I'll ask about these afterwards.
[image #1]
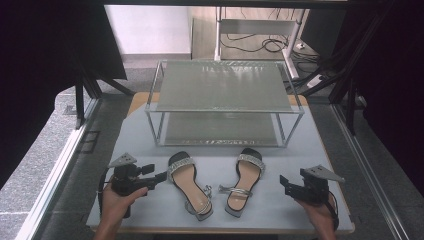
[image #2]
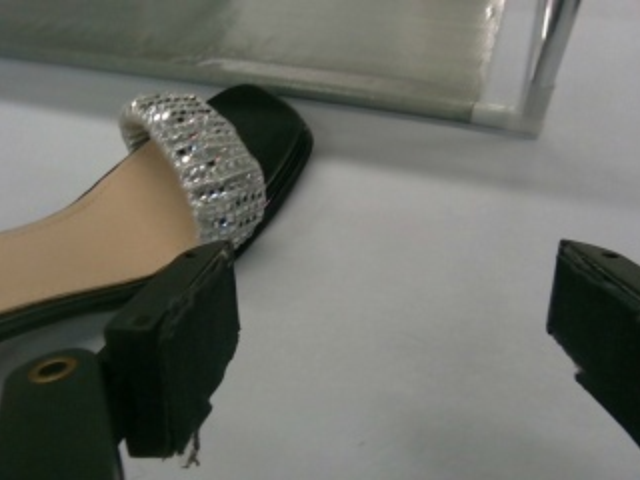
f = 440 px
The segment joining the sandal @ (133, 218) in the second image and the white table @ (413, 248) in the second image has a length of 0.120 meters.
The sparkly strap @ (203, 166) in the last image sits 0.159 meters from the camera.
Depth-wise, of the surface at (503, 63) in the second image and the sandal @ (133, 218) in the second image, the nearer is the sandal @ (133, 218) in the second image.
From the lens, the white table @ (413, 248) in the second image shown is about 0.184 meters away.
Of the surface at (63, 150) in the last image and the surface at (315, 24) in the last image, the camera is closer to the surface at (63, 150) in the last image.
